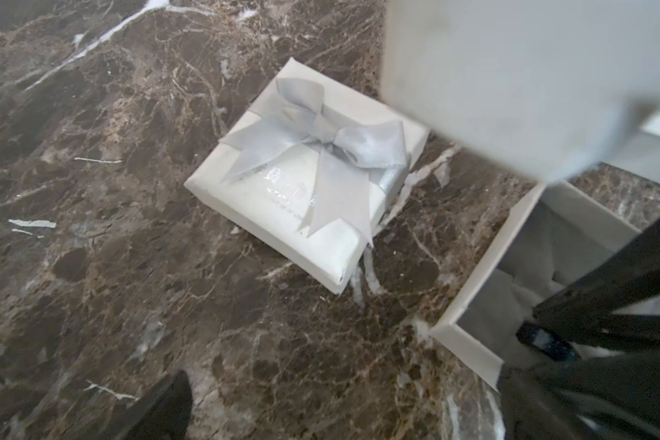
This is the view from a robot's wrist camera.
Prompt: How far is the grey bow in front of your fingers, counting only the direction they point?
Response: around 5.4 cm

Prompt: From the wrist cam's point of view, where is the grey bow relative to the gripper's aim, horizontally and vertically?
Response: 0.7 cm to the right; 5.3 cm up

